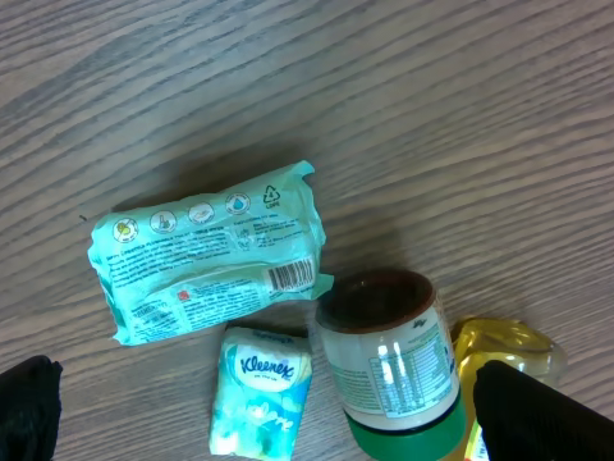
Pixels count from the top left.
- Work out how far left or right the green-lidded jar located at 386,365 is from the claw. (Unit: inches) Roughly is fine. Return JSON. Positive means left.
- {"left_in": -2}
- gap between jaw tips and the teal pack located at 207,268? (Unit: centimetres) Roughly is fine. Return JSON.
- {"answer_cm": 13}
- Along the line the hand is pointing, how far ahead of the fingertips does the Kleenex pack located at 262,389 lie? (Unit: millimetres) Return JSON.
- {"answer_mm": 103}
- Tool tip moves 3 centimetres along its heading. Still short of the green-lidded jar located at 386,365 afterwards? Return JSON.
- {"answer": true}
